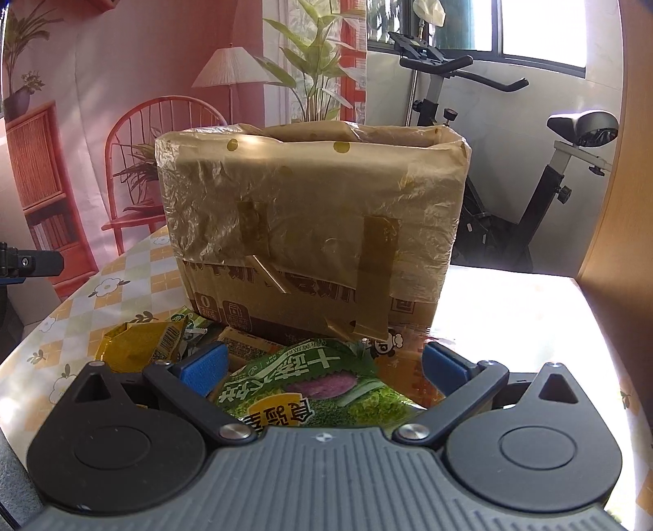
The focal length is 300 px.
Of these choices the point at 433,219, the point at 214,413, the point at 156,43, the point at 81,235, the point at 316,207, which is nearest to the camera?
the point at 214,413

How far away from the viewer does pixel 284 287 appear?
0.28m

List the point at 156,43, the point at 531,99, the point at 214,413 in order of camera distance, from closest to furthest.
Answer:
the point at 214,413, the point at 156,43, the point at 531,99

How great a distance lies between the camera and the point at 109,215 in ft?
2.46

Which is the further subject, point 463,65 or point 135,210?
point 135,210

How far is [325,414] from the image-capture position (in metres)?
0.14

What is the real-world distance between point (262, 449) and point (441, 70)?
0.97 metres

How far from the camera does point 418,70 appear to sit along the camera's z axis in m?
0.78

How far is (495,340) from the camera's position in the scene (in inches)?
13.12

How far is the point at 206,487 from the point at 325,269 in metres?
0.22

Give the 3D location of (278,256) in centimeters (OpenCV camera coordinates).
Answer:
(-4.0, -1.1, 26.6)

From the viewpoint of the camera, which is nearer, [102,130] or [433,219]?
[433,219]

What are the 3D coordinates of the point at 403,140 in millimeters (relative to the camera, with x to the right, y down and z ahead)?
(100, -162, 351)

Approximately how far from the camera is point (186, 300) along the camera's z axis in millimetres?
407

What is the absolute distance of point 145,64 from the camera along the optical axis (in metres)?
0.59

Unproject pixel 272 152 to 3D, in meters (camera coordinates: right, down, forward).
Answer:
(-0.038, -0.086, 0.210)

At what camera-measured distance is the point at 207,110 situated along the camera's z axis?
0.75 m

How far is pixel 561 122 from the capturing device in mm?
564

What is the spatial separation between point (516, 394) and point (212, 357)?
0.11 m

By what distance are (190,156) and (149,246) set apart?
1.297 feet

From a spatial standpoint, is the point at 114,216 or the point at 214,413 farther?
the point at 114,216

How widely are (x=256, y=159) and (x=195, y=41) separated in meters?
0.75

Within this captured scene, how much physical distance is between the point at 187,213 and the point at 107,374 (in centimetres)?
23.6
